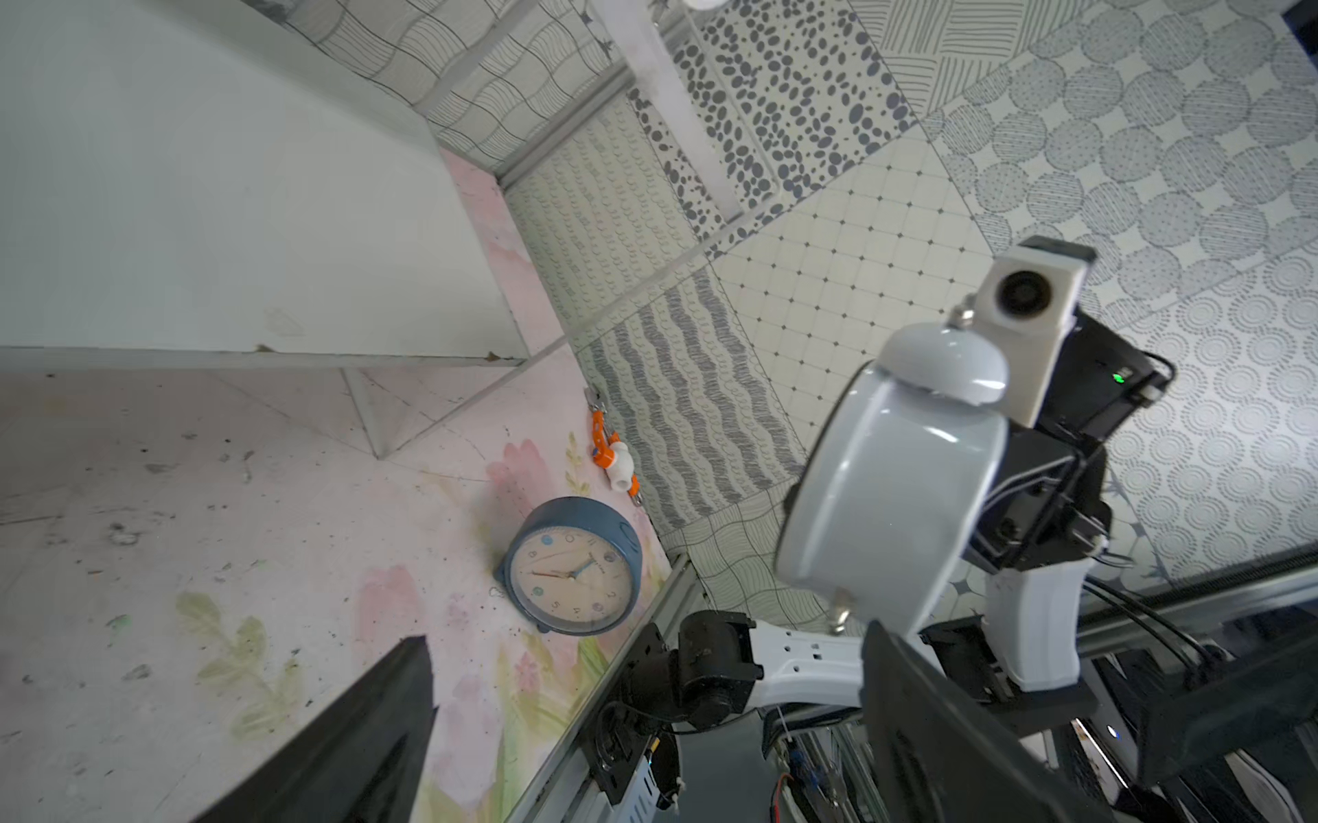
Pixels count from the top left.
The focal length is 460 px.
<question>Width across the blue clock seen at x=570, y=570, please. Answer in a sentence.</question>
<answer>It's about 5 inches across.</answer>
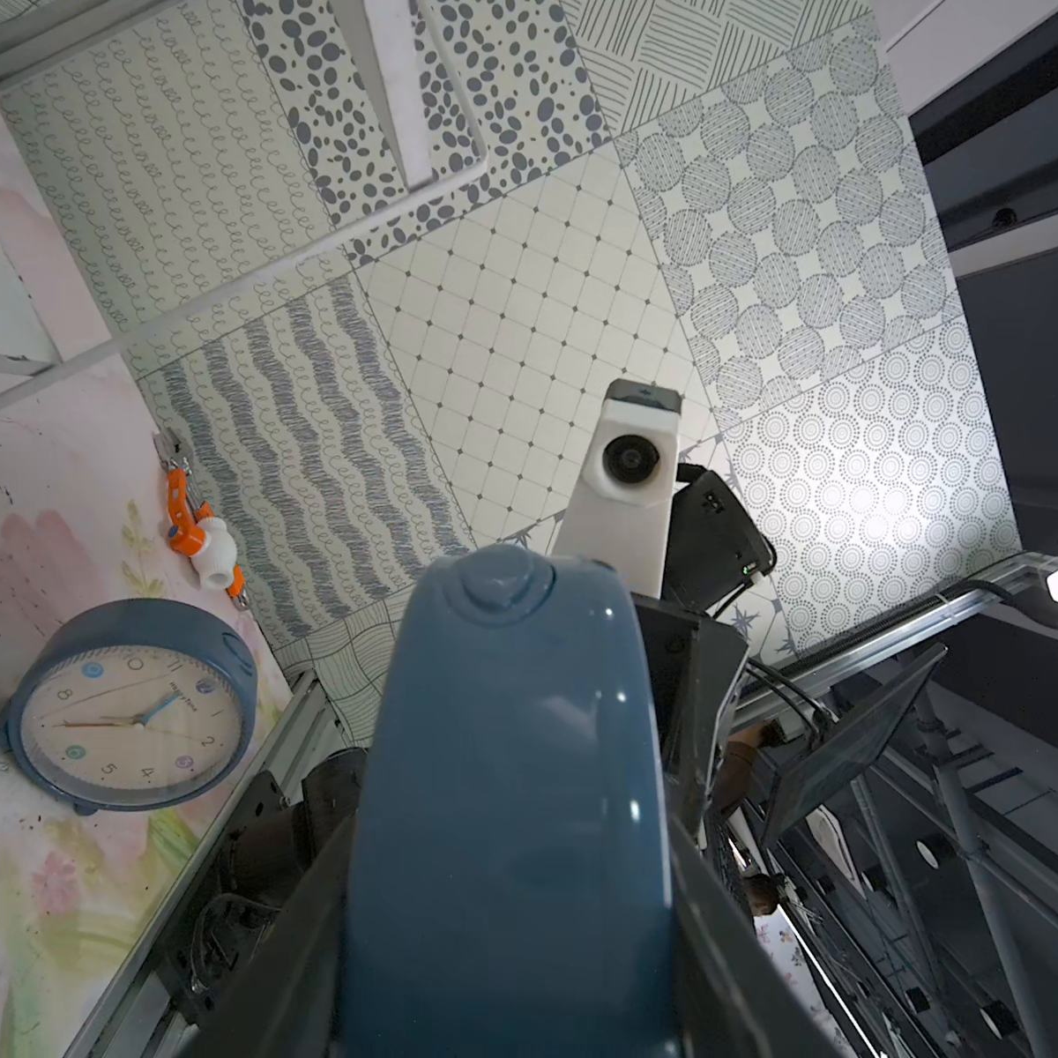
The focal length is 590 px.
<question>Width across the round blue plastic clock seen at x=125, y=718, please. Answer in a sentence.</question>
<answer>It's about 5 inches across.</answer>
